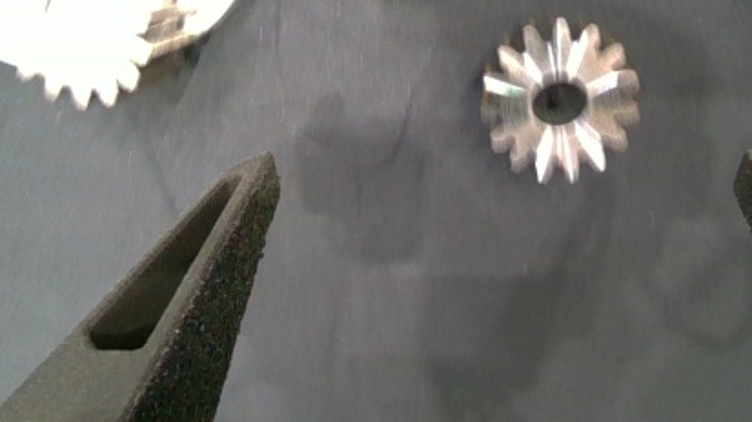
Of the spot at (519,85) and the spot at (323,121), the spot at (519,85) is higher.
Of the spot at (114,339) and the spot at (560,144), the spot at (114,339) is higher.
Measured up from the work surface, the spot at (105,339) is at 12.0 cm.
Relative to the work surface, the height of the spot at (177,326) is 11.8 cm.
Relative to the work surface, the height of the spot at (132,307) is 11.4 cm.
